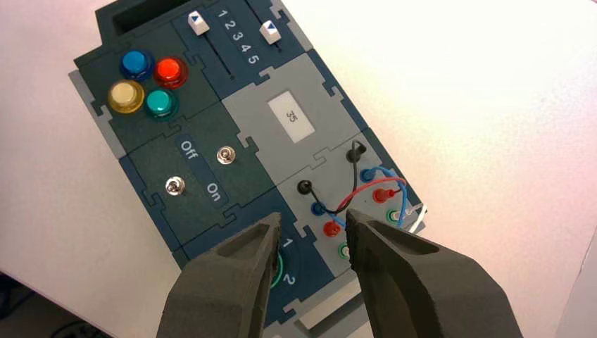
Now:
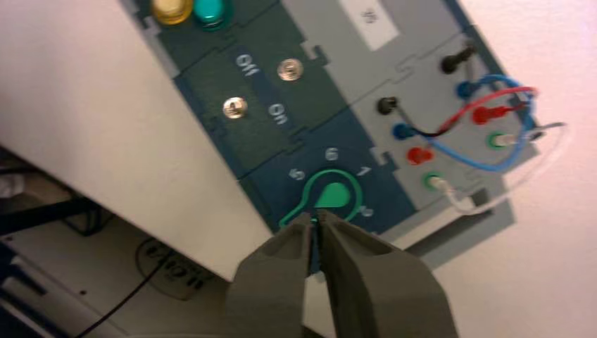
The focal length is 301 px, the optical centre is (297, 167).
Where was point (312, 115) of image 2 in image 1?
[244, 193]
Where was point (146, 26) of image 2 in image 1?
[100, 113]
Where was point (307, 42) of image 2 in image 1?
[241, 134]
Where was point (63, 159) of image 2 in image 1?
out of view
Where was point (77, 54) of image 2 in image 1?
[24, 129]
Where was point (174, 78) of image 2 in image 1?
[120, 158]
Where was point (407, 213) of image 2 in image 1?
[327, 280]
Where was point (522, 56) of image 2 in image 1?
[416, 148]
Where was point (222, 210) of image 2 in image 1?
[156, 284]
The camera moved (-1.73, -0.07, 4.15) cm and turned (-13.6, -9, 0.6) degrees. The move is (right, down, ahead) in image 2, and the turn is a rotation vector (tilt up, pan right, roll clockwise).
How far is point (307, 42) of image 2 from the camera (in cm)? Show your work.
Match in image 1: (241, 134)
Lens distortion: small
With the camera's turn undone = (241, 134) rotated by (13.6, 9, -0.6) degrees = (287, 60)
Parallax in x = 287 - 307 = -20 px
Pixels from centre = 287 - 297 = -10 px
Depth = (focal length · move right - pixels from centre · move ahead) / parallax = (301 · (-1.73) - (-10) · 4.15) / (-20) = (-520.73 - (-41.5)) / (-20) = -479.23 / (-20) = 24.0 cm
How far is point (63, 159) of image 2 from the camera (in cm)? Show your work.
Match in image 1: out of view, so can't triangulate
Depth ≈ 35.3 cm
